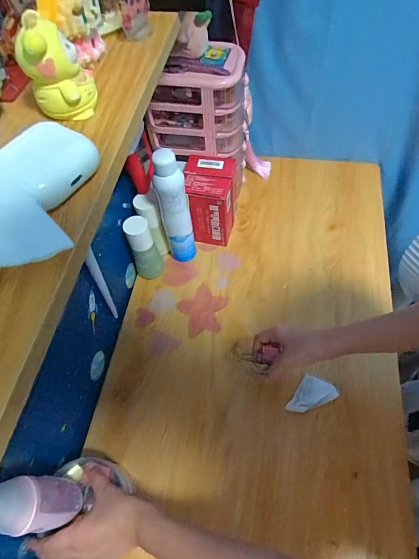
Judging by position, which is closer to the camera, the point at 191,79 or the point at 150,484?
the point at 150,484

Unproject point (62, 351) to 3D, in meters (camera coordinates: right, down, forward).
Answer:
(-0.245, 0.121, 0.585)

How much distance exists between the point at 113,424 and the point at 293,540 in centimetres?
32.8

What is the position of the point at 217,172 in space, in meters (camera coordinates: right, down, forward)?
(0.017, -0.207, 0.692)

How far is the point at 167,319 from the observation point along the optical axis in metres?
0.684

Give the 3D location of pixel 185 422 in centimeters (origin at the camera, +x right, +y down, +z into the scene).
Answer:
(-3.9, 23.8, 56.5)

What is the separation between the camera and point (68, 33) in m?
0.250

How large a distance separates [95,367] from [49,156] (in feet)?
1.631

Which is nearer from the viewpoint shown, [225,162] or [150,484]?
[150,484]

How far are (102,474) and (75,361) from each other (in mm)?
201

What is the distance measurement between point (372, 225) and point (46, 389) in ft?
2.397

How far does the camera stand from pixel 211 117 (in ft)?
2.167

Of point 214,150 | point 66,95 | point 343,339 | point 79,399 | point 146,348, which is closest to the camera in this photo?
point 66,95

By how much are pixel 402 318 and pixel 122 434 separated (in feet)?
1.512

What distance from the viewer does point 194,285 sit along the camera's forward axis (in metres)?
0.723

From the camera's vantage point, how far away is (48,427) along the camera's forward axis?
524 millimetres

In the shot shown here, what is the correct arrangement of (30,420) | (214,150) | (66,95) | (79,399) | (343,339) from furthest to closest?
(214,150) > (79,399) > (30,420) > (343,339) > (66,95)

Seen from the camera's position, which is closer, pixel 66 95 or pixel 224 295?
pixel 66 95

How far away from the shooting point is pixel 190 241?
71.6cm

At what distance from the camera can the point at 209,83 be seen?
0.619 meters

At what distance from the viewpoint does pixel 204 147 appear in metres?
0.729

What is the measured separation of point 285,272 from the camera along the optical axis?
72.3 cm

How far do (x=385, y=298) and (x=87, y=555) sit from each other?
2.103 ft
